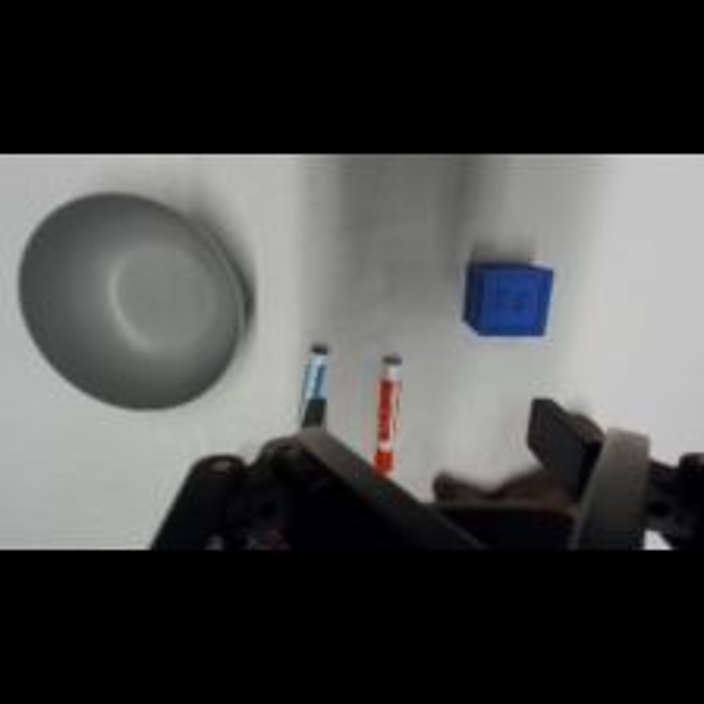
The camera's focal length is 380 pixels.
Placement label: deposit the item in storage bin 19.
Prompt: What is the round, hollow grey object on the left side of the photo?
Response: A bowl.

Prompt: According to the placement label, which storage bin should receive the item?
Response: Storage bin 19.

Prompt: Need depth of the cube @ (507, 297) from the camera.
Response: About 0.303 m.

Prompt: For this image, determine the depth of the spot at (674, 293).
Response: About 0.351 m.

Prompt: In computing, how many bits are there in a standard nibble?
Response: Four bits.

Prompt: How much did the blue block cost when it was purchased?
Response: The price of the blue block cannot be determined from the photo.

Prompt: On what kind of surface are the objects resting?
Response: The objects are resting on a plain, pale surface.

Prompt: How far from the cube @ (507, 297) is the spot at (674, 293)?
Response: About 0.181 m.

